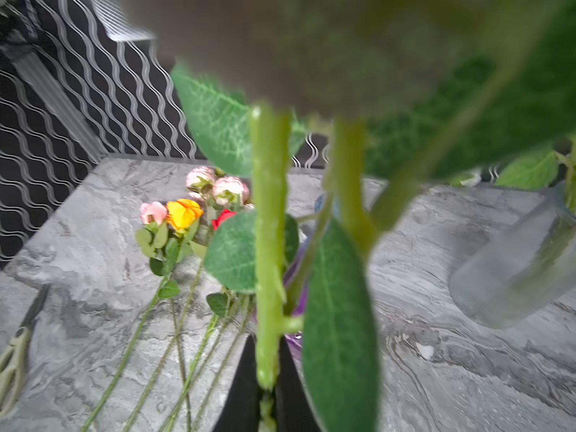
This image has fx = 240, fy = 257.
- Roughly how far is pixel (86, 246) from pixel (449, 242) in the actual scene? No need to be exact. Tell me briefly.
- It's about 717 millimeters.
- Out of pixel (86, 246) and pixel (152, 391), which is closer in? Tell me briefly.
- Pixel (152, 391).
- Estimate the distance between the camera and pixel (35, 255). No need to be exact. Tell me briefly.
- 478 millimeters or so.
- Range to pixel (480, 372)? No need to be exact. Tell me briefly.
- The depth is 340 millimeters.
- Range to pixel (124, 95)? No need to be exact. Tell me briefly.
- 555 millimeters or so.
- Pixel (179, 185) is how far from the camera? No need to be exact. Tell me briefly.
- The depth is 577 millimeters.
- How far does pixel (480, 372) sit from pixel (124, 95)? No need to be exact. Tell me briefly.
- It comes to 831 millimeters.
